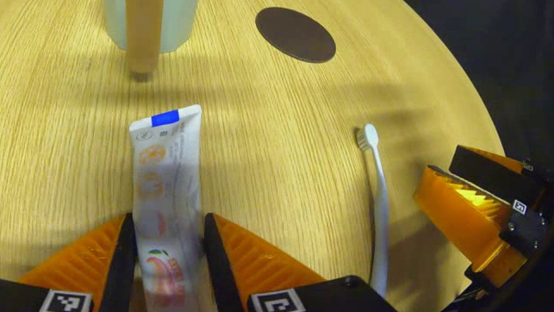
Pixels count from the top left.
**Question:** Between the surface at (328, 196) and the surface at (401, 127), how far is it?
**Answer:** Best guess: 15.4 centimetres.

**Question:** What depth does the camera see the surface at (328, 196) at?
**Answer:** Around 23.4 centimetres.

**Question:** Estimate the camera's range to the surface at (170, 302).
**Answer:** Roughly 12.6 centimetres from the viewpoint.

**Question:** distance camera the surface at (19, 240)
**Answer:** Roughly 11.7 centimetres from the viewpoint.

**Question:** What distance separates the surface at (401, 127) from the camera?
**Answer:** About 31.6 centimetres.

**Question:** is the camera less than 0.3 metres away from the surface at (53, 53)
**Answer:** Yes

